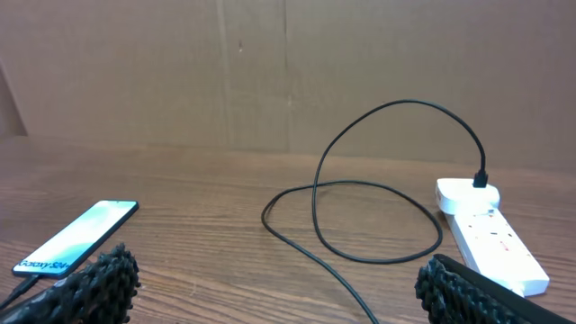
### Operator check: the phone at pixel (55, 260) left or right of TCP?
Left!

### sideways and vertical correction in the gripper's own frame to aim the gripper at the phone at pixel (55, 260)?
The gripper should go 29 centimeters left and 20 centimeters down.

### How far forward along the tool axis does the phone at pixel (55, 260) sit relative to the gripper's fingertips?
Estimated 21 centimeters.

